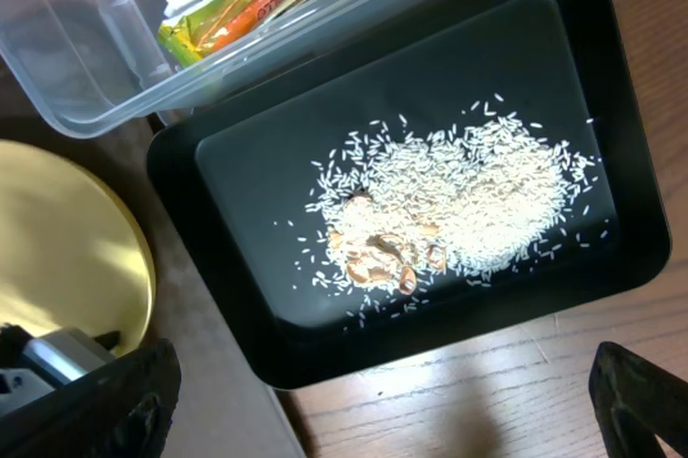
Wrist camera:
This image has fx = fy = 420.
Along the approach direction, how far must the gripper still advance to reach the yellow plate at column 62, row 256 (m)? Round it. 0.20 m
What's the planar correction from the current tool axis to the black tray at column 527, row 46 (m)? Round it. 0.09 m to the right; 0.06 m up
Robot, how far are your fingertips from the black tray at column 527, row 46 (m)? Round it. 0.22 m
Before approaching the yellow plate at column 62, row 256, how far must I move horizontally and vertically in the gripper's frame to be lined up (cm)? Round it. 24 cm to the left; 8 cm down
